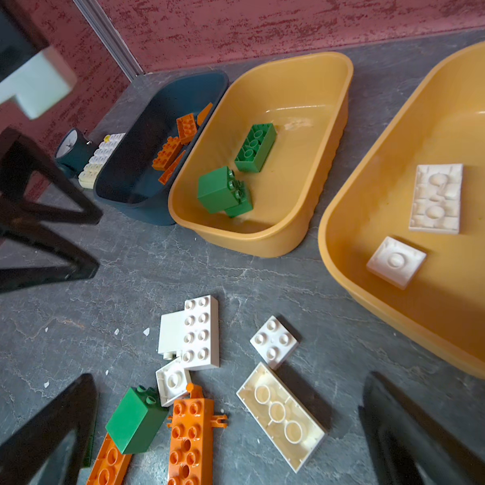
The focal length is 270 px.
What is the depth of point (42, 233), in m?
0.164
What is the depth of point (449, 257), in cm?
22.2
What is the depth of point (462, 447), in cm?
6.8
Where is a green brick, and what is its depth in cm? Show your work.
Position in the image: (138, 416)
Edge pixels: (116, 408), (156, 432)
Span in pixels = √((156 - 116)² + (432 - 408)²) = 47 px
Physical span ≈ 4.3 cm
Depth = focal length × physical span / span in pixels = 270 × 4.3 / 47 = 24.7 cm
